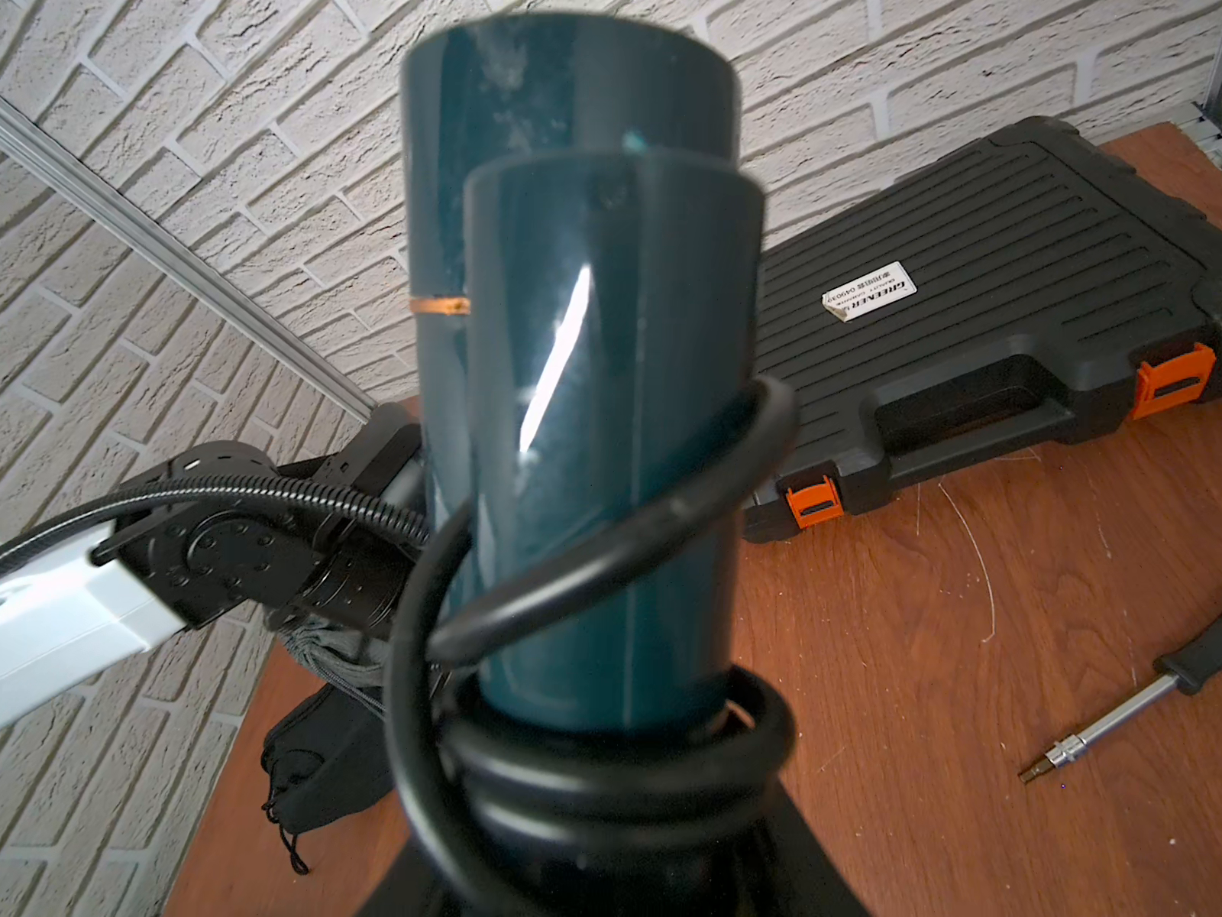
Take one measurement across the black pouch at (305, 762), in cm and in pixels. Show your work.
Physical span ≈ 10.9 cm
Edges: (272, 728), (354, 812)
Span in pixels = √((354 - 272)² + (812 - 728)²) = 117 px
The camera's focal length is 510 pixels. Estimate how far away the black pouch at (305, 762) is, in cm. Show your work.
Distance = focal length × physical span / span in pixels = 510 × 10.9 / 117 = 47.5 cm
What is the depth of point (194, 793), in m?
0.69
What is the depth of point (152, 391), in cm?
73.8
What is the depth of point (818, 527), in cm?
43.2
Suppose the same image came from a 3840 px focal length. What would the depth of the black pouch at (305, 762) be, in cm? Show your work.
Distance = focal length × physical span / span in pixels = 3840 × 10.9 / 117 = 357.7 cm
